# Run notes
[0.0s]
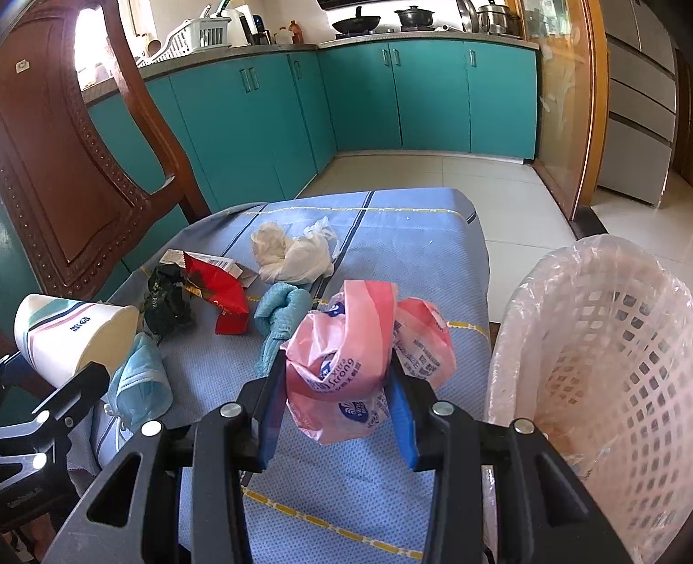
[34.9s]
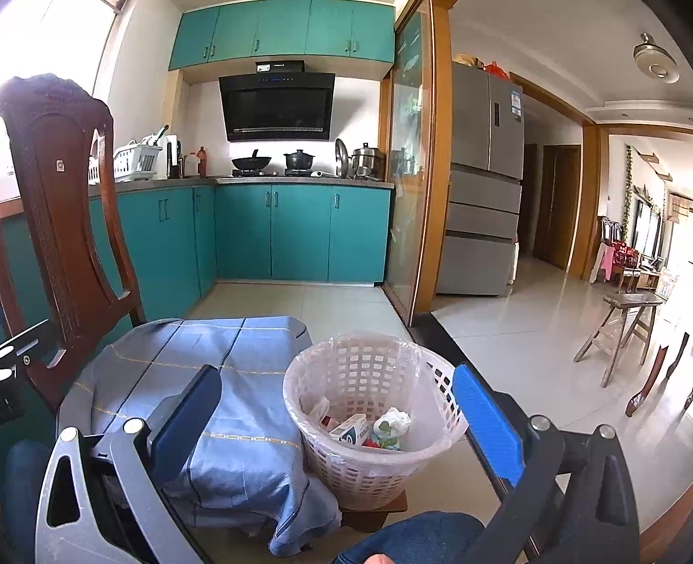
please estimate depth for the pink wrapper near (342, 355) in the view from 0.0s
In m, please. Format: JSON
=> {"answer_m": 0.095}
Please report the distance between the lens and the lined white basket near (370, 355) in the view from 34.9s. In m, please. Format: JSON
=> {"answer_m": 0.504}
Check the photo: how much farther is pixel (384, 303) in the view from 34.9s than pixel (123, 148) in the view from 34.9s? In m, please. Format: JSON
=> {"answer_m": 1.080}
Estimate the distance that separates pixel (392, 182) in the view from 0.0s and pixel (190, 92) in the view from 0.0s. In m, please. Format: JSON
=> {"answer_m": 1.008}
